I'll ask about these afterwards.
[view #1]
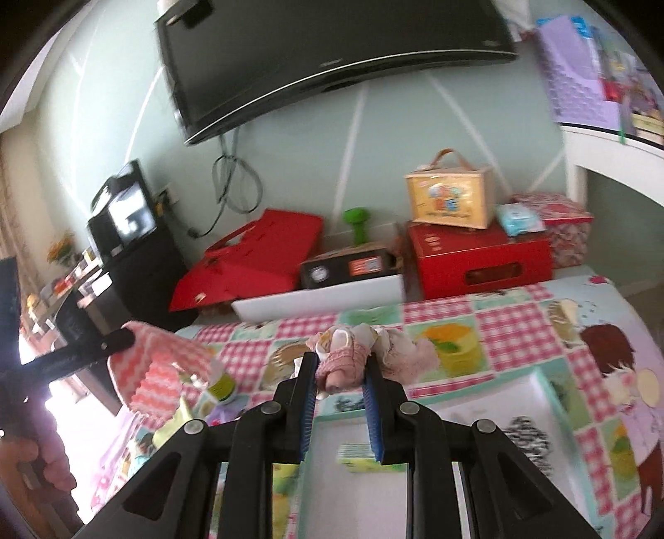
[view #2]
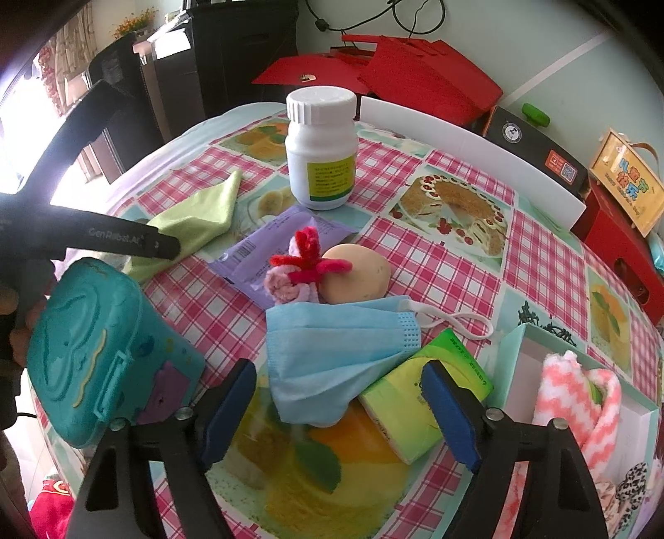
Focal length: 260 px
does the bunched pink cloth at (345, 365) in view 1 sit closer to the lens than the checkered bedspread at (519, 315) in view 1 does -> yes
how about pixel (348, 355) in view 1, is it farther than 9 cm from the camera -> yes
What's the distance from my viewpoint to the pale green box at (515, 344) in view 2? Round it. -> 13 cm, roughly.
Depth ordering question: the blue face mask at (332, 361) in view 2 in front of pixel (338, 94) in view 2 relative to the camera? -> yes
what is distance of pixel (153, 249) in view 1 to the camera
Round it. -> About 71 cm.
